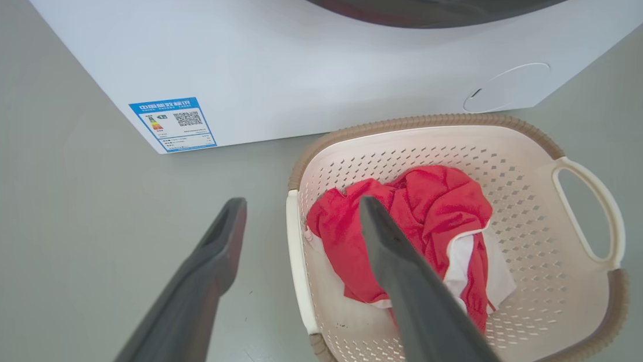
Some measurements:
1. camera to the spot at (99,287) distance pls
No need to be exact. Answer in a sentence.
The depth of the spot at (99,287) is 0.33 m.
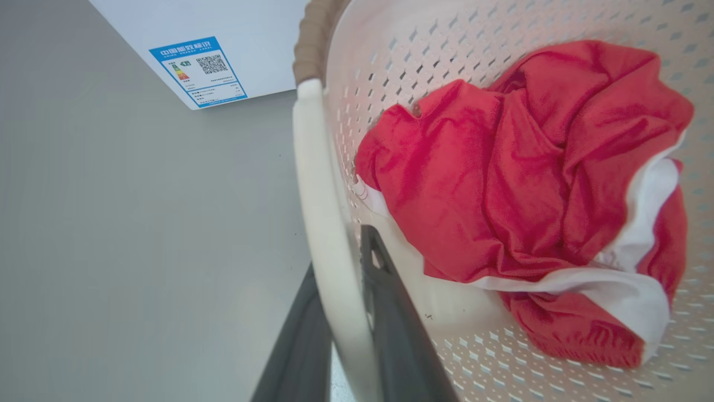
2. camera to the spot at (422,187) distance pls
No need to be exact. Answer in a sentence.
The depth of the spot at (422,187) is 0.19 m.
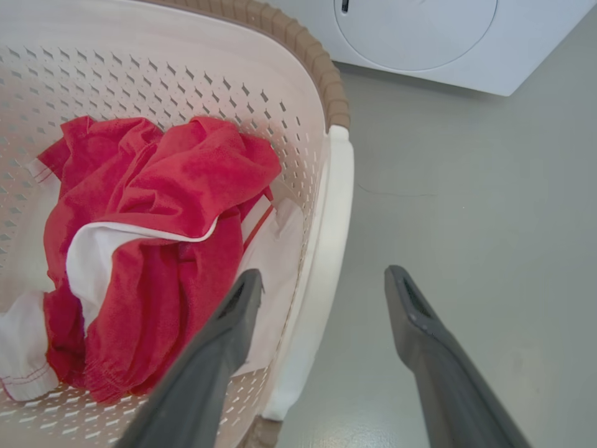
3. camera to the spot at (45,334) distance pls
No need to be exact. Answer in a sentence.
The depth of the spot at (45,334) is 0.17 m.
